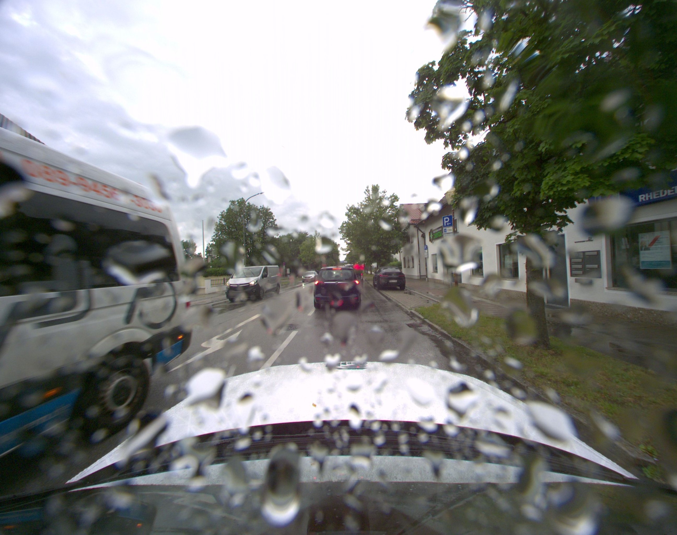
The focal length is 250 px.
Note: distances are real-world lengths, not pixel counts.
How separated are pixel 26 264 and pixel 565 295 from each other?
37.9 ft

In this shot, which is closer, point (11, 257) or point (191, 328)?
point (11, 257)

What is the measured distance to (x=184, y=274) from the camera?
11.1ft

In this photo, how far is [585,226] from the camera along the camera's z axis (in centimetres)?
731

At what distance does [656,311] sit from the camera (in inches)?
222

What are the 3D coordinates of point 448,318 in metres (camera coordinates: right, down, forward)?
(2.82, 1.39, 6.78)

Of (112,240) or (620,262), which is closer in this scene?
(112,240)

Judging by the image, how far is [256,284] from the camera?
560 inches

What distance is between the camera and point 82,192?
7.46 ft

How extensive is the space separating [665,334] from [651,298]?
2.95 ft

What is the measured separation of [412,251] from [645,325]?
24.9 m

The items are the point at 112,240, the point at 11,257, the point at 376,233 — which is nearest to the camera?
the point at 11,257

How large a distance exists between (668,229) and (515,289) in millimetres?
5623

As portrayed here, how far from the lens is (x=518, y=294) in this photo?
10444mm

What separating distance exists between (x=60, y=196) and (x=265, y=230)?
33668 mm

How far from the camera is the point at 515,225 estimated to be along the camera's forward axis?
5.13 meters

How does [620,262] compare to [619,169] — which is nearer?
[619,169]

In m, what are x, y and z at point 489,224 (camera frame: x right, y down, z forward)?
(3.41, -0.96, 5.89)

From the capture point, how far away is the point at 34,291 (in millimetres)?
1836

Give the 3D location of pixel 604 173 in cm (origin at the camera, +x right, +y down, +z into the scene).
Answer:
(330, -115, 320)

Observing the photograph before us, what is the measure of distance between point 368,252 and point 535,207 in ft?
90.5

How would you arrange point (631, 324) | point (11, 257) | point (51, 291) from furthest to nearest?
point (631, 324), point (51, 291), point (11, 257)

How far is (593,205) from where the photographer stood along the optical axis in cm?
685
